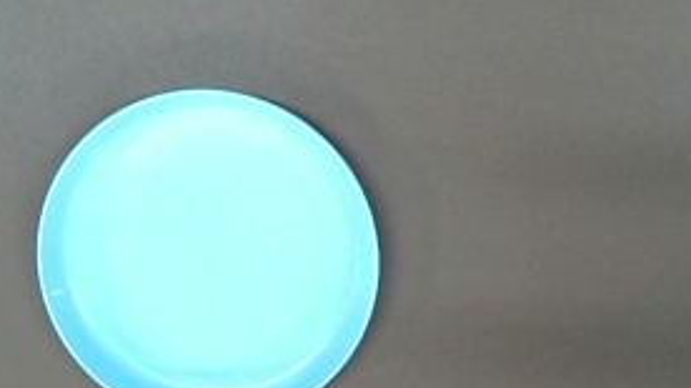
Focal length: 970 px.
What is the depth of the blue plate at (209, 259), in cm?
53.2
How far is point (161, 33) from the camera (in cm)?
52.0
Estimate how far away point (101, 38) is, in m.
0.520
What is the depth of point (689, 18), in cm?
51.6
